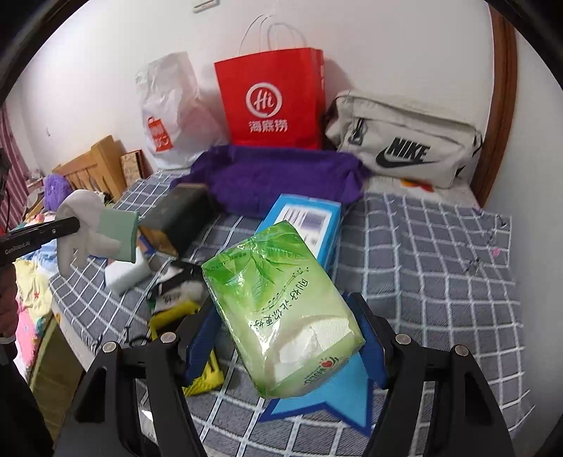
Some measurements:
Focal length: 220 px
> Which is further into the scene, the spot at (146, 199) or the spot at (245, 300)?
the spot at (146, 199)
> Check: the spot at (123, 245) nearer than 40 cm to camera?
yes
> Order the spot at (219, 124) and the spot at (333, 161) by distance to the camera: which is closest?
the spot at (333, 161)
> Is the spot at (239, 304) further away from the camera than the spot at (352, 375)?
no
